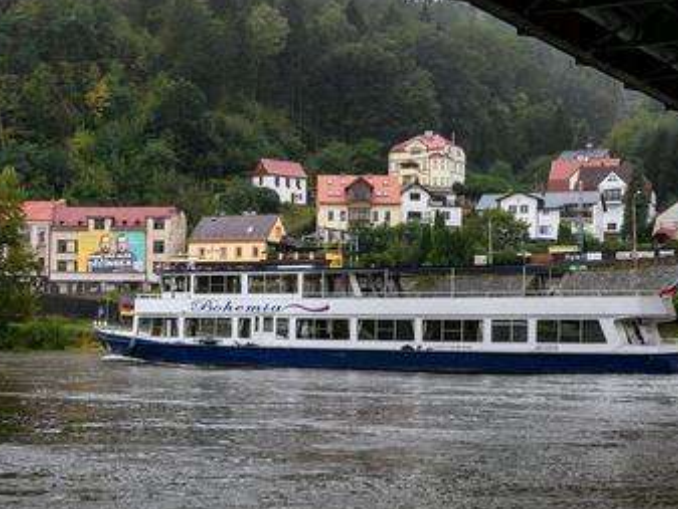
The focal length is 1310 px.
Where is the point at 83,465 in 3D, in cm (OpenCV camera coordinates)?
(-350, 289, 1757)

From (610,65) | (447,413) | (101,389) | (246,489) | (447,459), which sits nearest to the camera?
(246,489)

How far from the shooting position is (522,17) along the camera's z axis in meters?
19.5

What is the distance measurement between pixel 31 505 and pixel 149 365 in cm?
3899

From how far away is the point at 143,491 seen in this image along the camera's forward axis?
589 inches

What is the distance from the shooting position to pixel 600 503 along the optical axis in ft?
48.8

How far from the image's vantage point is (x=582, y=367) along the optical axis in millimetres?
46182

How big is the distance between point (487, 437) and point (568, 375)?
23640 mm

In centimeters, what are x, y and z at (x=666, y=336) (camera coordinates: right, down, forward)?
(1504, 388, 6241)

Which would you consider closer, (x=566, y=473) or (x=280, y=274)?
(x=566, y=473)

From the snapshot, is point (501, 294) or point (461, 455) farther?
point (501, 294)

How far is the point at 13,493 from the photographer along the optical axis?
14.5 metres

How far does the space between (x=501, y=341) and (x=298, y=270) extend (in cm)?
846

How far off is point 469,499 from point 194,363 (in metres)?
37.5

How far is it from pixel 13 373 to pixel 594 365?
20.2m

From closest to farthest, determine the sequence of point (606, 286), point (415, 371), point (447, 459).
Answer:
point (447, 459) → point (415, 371) → point (606, 286)

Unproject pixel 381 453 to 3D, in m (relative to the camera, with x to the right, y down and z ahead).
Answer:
(0.63, 3.07, 20.19)

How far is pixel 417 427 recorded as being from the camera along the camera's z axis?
82.7 ft

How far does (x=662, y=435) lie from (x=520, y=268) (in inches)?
1002

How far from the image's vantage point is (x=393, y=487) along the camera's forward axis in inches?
630

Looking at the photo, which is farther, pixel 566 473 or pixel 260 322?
pixel 260 322

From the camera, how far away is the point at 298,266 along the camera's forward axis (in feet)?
168

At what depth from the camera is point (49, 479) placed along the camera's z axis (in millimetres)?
15880
